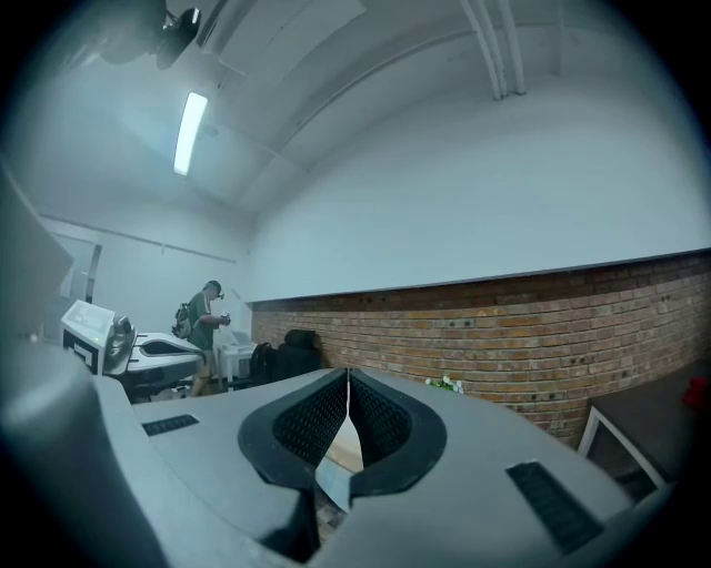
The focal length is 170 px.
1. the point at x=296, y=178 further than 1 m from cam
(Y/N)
Y
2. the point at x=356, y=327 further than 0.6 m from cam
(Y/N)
Y
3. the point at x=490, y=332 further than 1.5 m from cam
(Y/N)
N
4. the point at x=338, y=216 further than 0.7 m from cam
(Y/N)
Y
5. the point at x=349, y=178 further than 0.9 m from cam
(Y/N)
Y
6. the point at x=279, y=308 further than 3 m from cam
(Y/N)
N
